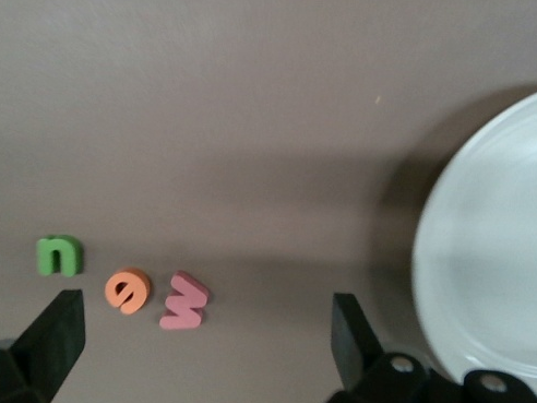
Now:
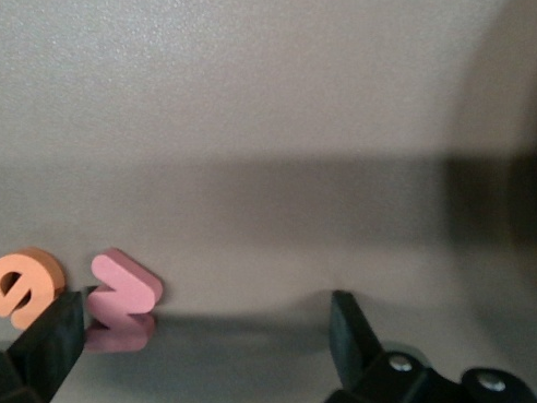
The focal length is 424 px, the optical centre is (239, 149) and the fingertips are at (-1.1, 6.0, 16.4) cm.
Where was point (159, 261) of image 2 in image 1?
[208, 279]
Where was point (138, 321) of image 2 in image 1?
[195, 312]
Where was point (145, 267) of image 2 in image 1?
[200, 282]
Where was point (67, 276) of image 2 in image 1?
[153, 285]
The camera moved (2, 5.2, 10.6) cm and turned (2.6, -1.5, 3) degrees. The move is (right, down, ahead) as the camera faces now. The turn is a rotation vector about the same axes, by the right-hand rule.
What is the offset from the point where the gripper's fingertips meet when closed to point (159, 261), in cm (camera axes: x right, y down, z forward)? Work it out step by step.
In image 1: (208, 279)
Lens distortion: small
With the camera's turn undone = (208, 279) rotated by (-2.6, 1.5, -3) degrees = (226, 301)
Shift in x = 226 - 159 = 67 px
Pixels from centre = 226 - 239 = -13 px
Depth = (focal length * move right - pixels from centre * move ahead) / shift = (424 * 2 - (-13) * 10.6) / 67 = (848 - (-137.8)) / 67 = 985.8 / 67 = 14.7 cm
Right of the camera = (x - centre x) * depth / focal length = (159 - 239) * 14.7 / 424 = -2.8 cm
Down from the camera = (y - centre y) * depth / focal length = (261 - 149) * 14.7 / 424 = 3.9 cm
From the fingertips = (right, down, depth) - fingertips = (-2.8, 3.9, 14.7) - (-1.1, 6.0, 16.4) = (-1.7, -2.1, -1.7) cm
Between the fingers? no
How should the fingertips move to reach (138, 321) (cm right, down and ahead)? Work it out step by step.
In image 1: (195, 312)
Lens distortion: small
With the camera's turn undone = (195, 312) rotated by (-2.6, 1.5, -3) degrees = (215, 336)
Shift in x = 215 - 138 = 77 px
Pixels from centre = 215 - 239 = -24 px
Depth = (focal length * move right - pixels from centre * move ahead) / shift = (424 * 2 - (-24) * 10.6) / 77 = (848 - (-254.4)) / 77 = 1102.4 / 77 = 14.3 cm
Right of the camera = (x - centre x) * depth / focal length = (138 - 239) * 14.3 / 424 = -3.4 cm
Down from the camera = (y - centre y) * depth / focal length = (321 - 149) * 14.3 / 424 = 5.8 cm
From the fingertips = (right, down, depth) - fingertips = (-3.4, 5.8, 14.3) - (-1.1, 6.0, 16.4) = (-2.3, -0.2, -2.1) cm
Between the fingers? maybe
